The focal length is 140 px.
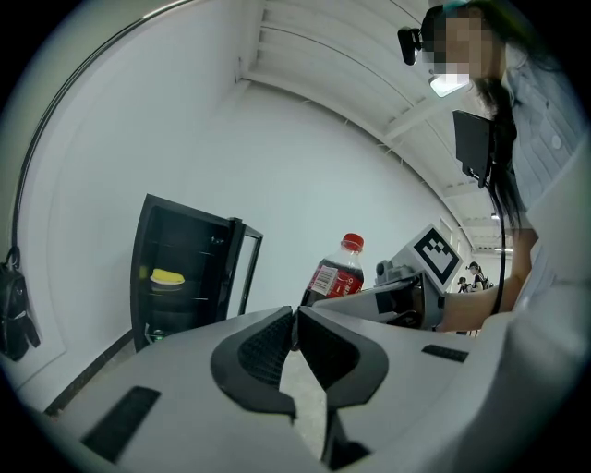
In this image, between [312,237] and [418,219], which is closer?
[312,237]

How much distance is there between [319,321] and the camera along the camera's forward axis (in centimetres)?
7.9

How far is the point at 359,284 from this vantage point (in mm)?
143

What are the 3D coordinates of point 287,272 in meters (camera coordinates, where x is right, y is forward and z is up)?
(-0.080, 1.251, -0.334)

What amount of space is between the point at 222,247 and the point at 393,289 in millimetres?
639

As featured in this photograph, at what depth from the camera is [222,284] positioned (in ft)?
1.736

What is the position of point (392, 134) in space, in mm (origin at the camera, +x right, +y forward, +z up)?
(1310, 1414, 1389)

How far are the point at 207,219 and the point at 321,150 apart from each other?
1405mm

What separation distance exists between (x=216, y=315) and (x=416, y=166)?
3.104m

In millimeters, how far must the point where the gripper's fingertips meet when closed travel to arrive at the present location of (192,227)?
691

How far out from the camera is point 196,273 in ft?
2.235

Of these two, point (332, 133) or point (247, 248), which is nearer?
point (247, 248)

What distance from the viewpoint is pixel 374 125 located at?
147.4cm

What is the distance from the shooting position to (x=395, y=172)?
1727 mm

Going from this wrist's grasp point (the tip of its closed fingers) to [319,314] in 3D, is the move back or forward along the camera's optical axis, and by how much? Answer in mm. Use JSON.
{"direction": "back", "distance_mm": 21}

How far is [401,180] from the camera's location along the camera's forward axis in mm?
1756

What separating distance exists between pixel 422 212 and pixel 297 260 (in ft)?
7.645

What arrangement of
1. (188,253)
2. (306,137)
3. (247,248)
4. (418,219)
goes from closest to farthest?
(188,253) → (247,248) → (306,137) → (418,219)

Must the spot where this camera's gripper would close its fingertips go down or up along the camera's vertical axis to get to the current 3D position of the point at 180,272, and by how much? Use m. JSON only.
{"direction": "down", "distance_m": 0.145}

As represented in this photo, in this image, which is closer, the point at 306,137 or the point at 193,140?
the point at 193,140

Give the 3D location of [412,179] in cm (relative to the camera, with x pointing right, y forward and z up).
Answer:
(195.6, 185.8, 96.2)

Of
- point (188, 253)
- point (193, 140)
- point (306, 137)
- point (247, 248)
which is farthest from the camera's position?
point (306, 137)

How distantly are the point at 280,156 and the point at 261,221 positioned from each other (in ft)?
2.210

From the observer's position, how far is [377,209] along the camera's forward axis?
1572 millimetres

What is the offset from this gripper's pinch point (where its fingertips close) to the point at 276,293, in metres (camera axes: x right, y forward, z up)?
(-0.189, 1.106, -0.466)

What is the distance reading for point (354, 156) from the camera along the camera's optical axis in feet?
4.946

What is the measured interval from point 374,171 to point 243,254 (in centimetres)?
182.8
